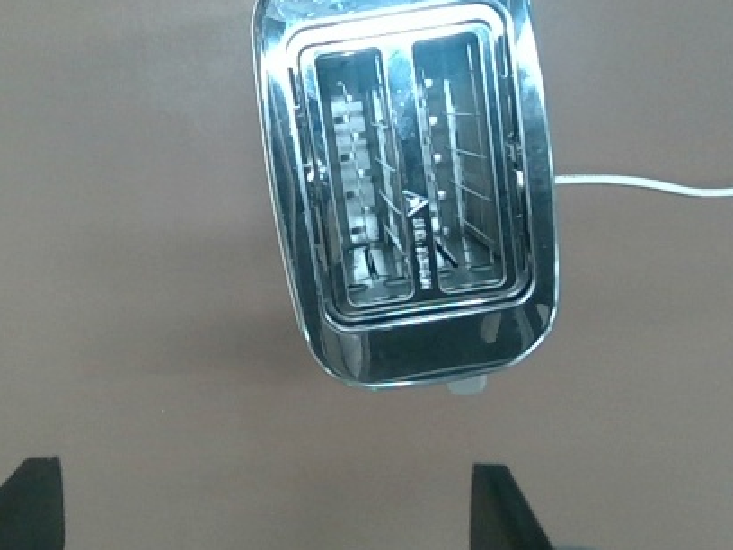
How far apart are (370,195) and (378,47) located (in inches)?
3.29

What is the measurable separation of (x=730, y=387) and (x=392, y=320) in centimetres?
38.1

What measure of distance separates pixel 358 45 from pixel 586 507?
475 millimetres

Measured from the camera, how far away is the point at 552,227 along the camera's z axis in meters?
0.395

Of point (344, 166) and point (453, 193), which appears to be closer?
point (344, 166)

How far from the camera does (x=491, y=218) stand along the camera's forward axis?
41.1cm

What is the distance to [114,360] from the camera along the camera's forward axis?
580mm

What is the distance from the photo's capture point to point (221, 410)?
598 mm

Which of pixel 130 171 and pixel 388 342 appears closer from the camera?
pixel 388 342

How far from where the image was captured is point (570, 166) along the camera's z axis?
570mm

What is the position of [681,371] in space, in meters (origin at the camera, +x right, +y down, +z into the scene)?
(0.269, 0.081, 0.619)

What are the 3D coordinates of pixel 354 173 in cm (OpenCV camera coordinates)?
(-0.7, -5.9, 39.8)

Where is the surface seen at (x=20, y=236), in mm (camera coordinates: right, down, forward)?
(-284, -31, 549)

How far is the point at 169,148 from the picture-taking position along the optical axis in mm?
542

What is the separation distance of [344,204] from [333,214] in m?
0.010

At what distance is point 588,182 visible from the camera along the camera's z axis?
57.3 cm

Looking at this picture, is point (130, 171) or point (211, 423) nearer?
point (130, 171)

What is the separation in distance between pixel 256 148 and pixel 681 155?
34.5 centimetres

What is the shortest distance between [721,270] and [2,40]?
61.3cm

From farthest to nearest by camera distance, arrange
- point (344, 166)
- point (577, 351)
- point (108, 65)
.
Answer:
point (577, 351)
point (108, 65)
point (344, 166)

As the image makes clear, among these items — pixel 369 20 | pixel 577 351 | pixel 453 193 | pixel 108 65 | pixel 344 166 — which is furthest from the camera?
pixel 577 351

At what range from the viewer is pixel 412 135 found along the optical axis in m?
0.377

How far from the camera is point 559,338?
0.604m
